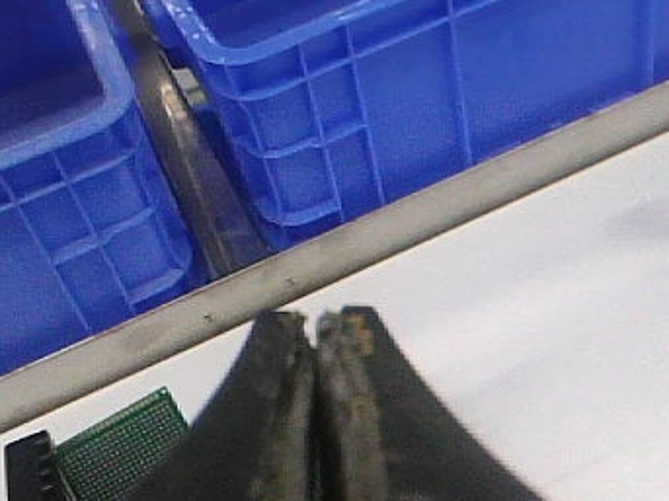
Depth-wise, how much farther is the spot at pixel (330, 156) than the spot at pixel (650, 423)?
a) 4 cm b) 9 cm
b
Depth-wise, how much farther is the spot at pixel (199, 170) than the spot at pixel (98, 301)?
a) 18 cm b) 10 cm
b
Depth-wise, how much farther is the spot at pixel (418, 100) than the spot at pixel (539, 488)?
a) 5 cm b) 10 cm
b
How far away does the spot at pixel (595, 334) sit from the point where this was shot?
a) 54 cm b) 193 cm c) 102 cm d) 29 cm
a
